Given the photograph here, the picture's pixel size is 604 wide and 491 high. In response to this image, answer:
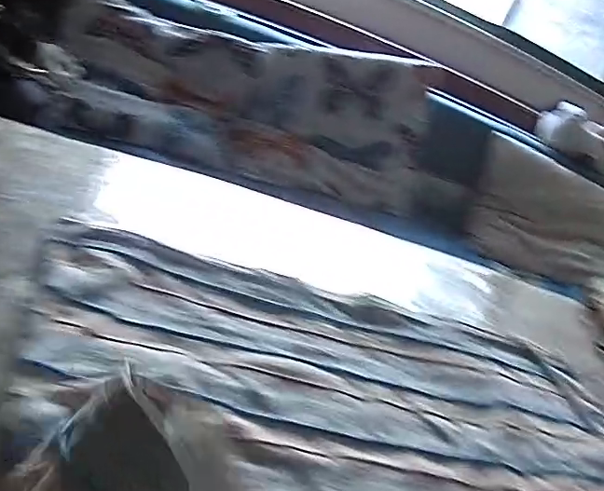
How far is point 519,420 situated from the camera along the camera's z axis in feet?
1.474

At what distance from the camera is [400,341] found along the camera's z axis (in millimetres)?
495

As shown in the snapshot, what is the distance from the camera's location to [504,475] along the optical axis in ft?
1.251

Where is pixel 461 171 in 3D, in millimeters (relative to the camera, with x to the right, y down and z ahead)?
(524, -253, 2263)

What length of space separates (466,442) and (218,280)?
0.197 metres

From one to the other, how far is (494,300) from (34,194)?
1.444 feet

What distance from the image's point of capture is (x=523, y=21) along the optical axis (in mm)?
2999

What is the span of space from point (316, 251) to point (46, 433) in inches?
14.23

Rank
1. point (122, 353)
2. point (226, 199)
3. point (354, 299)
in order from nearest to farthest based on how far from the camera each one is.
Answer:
1. point (122, 353)
2. point (354, 299)
3. point (226, 199)

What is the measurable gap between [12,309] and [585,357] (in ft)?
1.719

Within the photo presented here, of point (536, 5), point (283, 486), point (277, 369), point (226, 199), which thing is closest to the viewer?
point (283, 486)

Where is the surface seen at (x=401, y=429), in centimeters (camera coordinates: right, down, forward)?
(5.7, 10.6, 39.0)

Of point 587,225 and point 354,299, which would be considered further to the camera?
point 587,225

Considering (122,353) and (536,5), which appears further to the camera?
(536,5)

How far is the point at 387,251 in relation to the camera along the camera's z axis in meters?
0.674

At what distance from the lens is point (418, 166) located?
2145 mm

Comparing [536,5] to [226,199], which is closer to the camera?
[226,199]

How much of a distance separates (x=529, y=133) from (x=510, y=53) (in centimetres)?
64.1

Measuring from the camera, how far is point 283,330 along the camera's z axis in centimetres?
45.0

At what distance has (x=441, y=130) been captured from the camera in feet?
7.286

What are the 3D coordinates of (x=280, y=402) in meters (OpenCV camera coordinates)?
(-0.012, 0.085, 0.369)

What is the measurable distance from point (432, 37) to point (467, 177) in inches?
34.70

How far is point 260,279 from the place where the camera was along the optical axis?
1.627 ft
